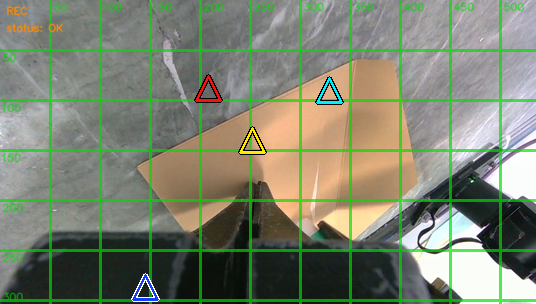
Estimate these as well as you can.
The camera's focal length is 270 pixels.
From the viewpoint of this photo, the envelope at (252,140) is five inches away.
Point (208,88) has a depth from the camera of four inches.
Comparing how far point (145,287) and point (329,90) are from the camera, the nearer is point (145,287).
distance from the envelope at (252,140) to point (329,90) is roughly two inches
